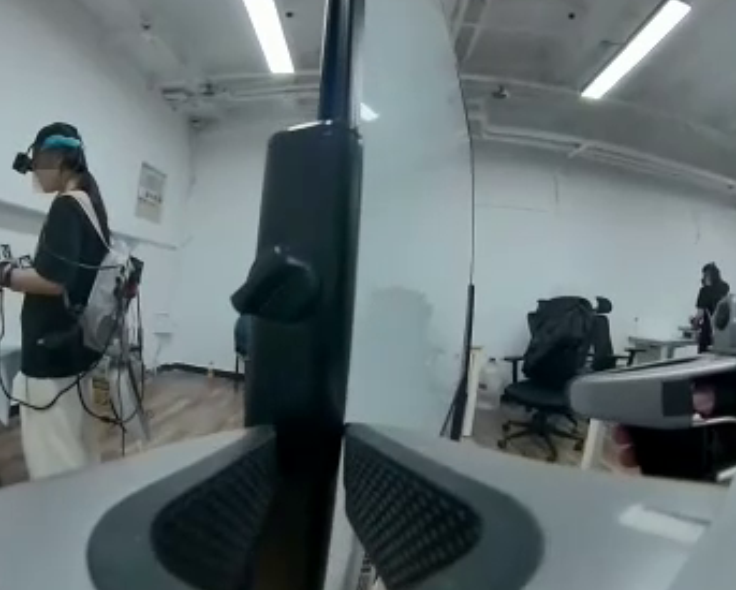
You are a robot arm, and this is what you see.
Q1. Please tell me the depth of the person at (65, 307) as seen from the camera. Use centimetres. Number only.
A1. 75.8

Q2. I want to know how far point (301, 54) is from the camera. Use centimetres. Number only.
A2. 279.3

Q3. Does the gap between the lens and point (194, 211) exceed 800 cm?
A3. no

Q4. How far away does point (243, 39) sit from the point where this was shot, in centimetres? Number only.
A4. 234.1

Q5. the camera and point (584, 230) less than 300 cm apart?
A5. no

